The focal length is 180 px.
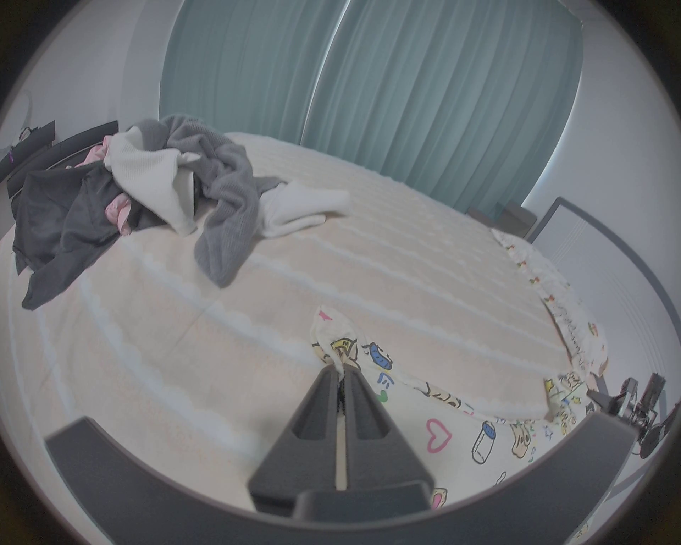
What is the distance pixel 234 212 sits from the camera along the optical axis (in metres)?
0.190

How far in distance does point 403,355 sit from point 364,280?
3.89 inches

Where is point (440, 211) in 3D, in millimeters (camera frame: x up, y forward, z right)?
(260, 692, 428)

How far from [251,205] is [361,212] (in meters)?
0.255

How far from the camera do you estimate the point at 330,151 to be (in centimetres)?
107.0

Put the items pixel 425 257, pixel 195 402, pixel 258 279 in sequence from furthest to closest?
pixel 425 257 → pixel 258 279 → pixel 195 402

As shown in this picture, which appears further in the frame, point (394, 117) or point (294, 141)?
point (294, 141)

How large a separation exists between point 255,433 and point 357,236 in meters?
0.281

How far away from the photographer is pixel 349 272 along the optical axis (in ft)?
0.748

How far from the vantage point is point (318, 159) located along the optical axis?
0.704 m

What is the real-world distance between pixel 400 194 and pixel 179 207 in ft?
2.214

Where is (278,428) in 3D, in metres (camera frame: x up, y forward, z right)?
(-0.100, 0.093, -0.039)

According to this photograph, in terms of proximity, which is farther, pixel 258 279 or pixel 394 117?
pixel 394 117

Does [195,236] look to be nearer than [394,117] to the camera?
Yes

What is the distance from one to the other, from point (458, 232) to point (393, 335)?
1.799ft

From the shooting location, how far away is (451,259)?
36.1 centimetres

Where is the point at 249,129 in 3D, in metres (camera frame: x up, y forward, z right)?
(1.018, 1.016, -0.632)

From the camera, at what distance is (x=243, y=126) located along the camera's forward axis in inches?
39.47

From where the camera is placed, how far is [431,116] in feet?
2.721

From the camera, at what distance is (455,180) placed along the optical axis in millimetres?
1048

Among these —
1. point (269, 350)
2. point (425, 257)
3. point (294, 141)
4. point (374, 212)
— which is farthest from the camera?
point (294, 141)

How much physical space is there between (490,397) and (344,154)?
4.296ft

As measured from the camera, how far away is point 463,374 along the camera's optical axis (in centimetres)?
16.1
